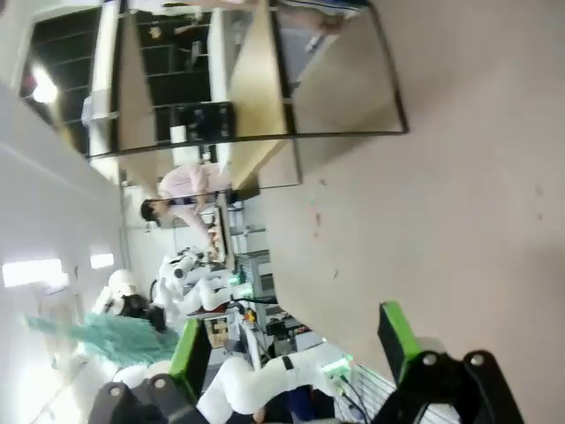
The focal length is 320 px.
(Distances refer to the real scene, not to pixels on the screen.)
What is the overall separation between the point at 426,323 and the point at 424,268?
0.082 meters

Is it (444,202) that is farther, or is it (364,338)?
(364,338)

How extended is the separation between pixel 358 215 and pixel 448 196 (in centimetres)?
29.1

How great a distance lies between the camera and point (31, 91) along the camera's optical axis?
3.584m

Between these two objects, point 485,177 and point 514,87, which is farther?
point 485,177

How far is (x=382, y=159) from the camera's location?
50.3 cm

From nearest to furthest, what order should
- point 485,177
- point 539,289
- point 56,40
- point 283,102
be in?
point 539,289 < point 485,177 < point 283,102 < point 56,40

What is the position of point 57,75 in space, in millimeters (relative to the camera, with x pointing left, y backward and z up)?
(3427, -3820, 2288)

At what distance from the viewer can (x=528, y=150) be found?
214mm

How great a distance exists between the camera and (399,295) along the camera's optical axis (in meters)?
0.492

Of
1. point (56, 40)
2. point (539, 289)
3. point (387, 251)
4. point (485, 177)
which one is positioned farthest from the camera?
point (56, 40)

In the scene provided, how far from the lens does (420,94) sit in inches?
14.26

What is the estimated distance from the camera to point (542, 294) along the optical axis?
20.9 centimetres

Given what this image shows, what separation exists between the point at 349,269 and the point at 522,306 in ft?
1.591

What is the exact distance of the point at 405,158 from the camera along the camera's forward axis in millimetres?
430

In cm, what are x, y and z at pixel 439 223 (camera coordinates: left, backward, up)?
(-20.3, -36.9, -0.1)

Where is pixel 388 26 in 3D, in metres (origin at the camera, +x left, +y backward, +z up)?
(-0.167, -0.398, 0.292)

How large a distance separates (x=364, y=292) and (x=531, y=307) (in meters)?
0.422

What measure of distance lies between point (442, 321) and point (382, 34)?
427 mm

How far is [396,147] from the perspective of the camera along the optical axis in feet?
1.479

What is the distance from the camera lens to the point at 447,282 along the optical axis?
36.3cm

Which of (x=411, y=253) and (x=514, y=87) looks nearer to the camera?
(x=514, y=87)

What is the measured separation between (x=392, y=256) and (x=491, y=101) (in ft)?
1.025
